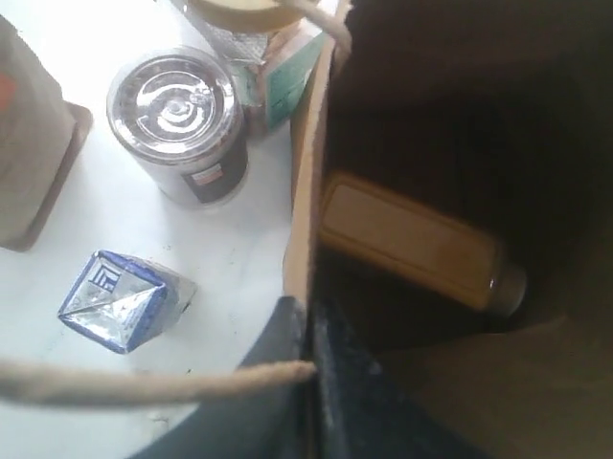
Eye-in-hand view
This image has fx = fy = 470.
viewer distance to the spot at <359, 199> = 30.6 cm
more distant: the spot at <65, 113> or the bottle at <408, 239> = the spot at <65, 113>
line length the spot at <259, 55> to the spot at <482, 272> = 19.0 cm
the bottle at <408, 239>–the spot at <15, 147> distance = 25.7 cm
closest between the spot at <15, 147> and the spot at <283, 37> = the spot at <283, 37>
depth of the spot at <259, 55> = 26.5 cm
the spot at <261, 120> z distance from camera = 34.2 cm
